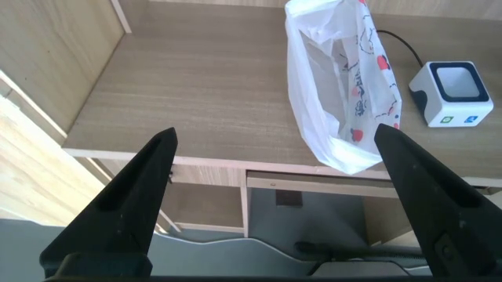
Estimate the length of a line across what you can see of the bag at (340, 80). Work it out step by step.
True size ≈ 16.9 cm
Endpoints: (289, 96), (390, 66)
Size in the image = √((390 - 289)² + (96 - 66)²) = 105 px
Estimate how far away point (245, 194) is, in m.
0.65
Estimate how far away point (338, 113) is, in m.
0.49
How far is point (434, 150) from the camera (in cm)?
45.6
